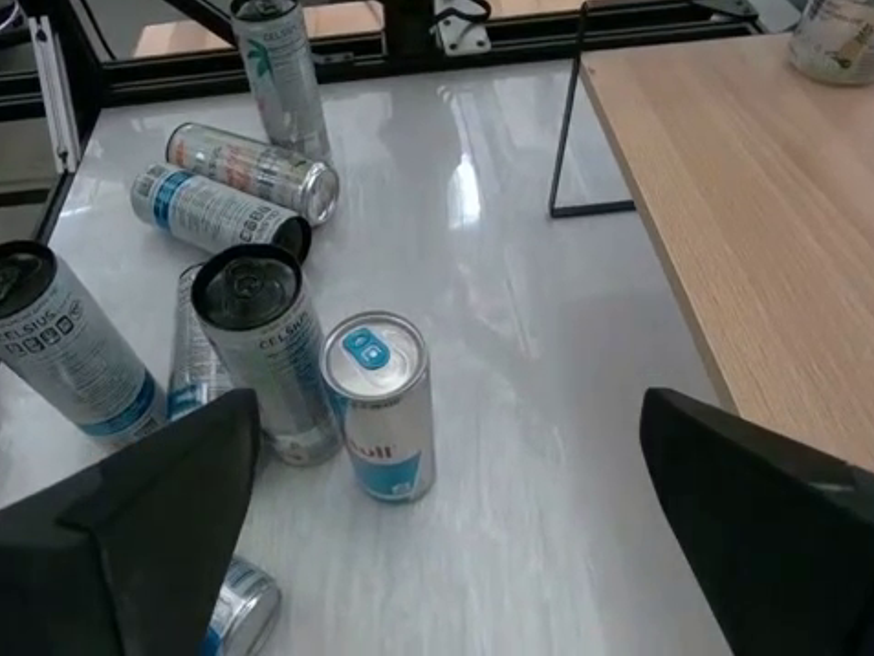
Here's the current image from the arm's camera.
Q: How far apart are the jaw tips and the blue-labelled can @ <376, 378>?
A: 16.9 cm.
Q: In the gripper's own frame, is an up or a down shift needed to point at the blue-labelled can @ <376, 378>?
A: Down.
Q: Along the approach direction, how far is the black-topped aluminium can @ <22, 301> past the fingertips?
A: 18.1 cm.
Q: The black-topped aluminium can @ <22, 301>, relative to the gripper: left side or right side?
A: Left.
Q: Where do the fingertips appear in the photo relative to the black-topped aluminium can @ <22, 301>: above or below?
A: Below.
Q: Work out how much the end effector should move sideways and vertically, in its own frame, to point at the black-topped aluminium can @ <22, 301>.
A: 19.6 cm to the left, 3.7 cm down.
